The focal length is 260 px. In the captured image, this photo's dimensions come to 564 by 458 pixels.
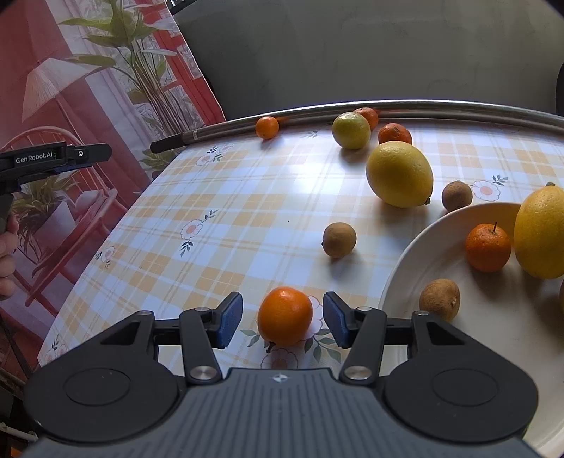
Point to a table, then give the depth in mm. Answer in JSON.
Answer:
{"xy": [218, 196], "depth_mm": 330}

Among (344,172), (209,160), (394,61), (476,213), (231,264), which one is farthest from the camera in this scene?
(394,61)

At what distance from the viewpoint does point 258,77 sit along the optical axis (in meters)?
1.334

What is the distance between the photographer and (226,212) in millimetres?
301

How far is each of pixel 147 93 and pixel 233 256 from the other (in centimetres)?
74.0

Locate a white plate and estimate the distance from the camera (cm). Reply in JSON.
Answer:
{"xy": [416, 247], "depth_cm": 15.8}

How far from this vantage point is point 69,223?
0.574 meters

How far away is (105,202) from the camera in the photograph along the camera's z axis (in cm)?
66.5

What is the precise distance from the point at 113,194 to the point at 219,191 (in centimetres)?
55.6

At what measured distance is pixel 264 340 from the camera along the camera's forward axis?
0.179m

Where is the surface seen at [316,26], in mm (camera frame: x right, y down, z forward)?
(179, -1008, 989)

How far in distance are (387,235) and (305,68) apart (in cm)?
133.0

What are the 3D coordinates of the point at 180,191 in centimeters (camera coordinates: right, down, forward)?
(-15.2, -6.2, 38.0)

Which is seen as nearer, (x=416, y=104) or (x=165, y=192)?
(x=416, y=104)

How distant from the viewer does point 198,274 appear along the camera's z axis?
247 millimetres

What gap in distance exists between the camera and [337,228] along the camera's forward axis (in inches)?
7.73

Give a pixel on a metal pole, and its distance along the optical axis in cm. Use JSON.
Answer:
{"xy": [440, 106], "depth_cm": 27.9}

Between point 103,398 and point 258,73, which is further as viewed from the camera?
point 258,73

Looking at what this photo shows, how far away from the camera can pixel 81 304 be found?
284mm

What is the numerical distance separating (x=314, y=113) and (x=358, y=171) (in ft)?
0.511
